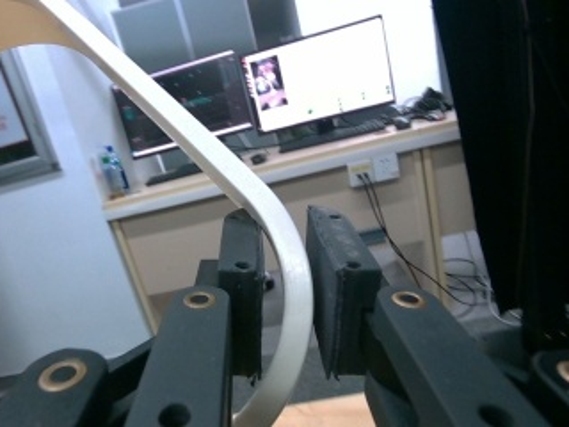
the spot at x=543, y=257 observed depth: 111.2 cm
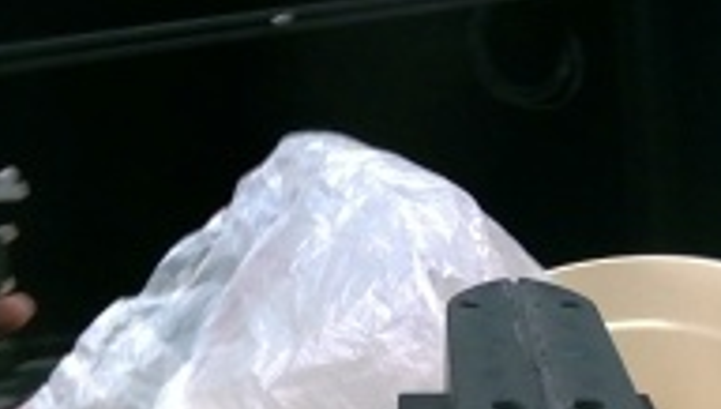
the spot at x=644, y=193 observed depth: 161.6 cm
